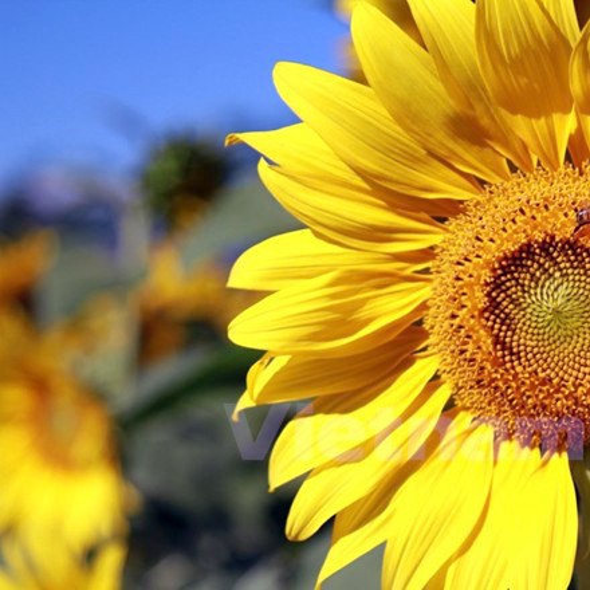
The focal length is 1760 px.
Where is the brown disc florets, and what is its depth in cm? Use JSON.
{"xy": [561, 306], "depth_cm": 51.4}
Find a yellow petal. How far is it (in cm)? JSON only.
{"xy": [331, 169], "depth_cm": 50.7}
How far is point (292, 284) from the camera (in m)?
0.51
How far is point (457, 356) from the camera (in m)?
0.52
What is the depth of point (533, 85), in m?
0.48
